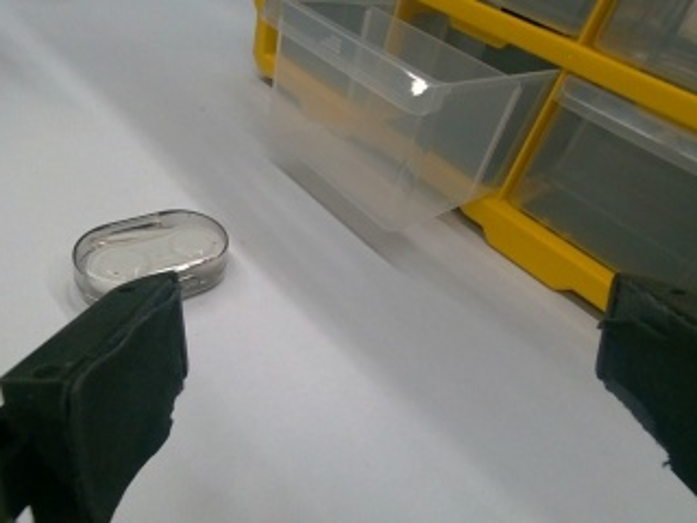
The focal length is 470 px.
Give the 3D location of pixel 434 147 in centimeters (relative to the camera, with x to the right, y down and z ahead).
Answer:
(3.9, -5.2, 21.6)

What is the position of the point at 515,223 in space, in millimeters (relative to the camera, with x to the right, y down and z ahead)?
(99, -23, 281)

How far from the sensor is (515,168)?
283mm

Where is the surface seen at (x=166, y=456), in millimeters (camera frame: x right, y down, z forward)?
(-59, 63, 152)

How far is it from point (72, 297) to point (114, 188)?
3.19 inches

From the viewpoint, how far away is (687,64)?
0.701ft

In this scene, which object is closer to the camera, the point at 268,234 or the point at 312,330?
the point at 312,330

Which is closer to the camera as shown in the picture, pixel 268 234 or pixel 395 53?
pixel 268 234

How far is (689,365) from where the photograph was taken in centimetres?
7.2

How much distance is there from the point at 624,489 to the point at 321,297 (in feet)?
0.479

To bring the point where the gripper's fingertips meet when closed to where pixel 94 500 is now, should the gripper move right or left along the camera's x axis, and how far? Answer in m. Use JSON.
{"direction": "left", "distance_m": 0.043}

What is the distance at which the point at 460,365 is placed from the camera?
212 mm

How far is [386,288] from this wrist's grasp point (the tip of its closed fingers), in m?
0.128

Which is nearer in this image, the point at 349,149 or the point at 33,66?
the point at 349,149

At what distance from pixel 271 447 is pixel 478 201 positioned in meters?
0.199

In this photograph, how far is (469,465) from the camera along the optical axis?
0.174 metres

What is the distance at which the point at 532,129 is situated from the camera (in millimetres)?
266

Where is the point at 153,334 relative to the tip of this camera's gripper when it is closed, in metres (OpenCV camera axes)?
(-0.041, 0.004, -0.034)

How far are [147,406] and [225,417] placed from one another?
0.097 meters

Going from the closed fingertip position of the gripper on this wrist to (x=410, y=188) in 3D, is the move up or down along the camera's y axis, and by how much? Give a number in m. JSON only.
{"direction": "up", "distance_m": 0.044}

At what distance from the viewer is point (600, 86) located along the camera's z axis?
23.6 cm

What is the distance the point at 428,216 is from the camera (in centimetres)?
26.0

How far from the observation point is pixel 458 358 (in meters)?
0.215

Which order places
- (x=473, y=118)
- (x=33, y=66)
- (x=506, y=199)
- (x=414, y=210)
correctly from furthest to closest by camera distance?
(x=33, y=66) → (x=506, y=199) → (x=414, y=210) → (x=473, y=118)

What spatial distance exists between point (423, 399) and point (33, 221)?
195 mm

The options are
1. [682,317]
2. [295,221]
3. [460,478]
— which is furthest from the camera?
[295,221]

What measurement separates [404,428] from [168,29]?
447mm
